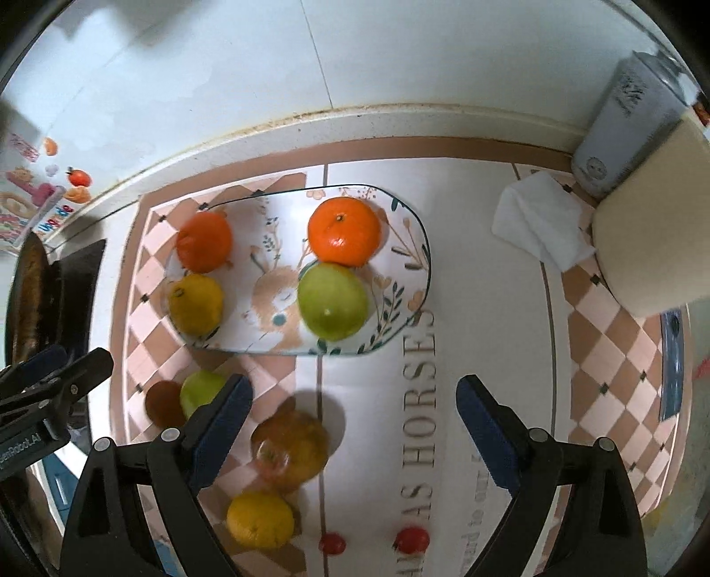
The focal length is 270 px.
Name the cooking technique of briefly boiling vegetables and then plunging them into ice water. Blanching
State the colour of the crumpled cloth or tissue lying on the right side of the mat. It is white.
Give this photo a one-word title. Fruit
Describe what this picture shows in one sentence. Seen from above between two dark gripper fingers, assorted produce sits on a decorated plate and on a checkered mat with printed lettering.
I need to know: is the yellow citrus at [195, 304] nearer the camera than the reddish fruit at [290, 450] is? No
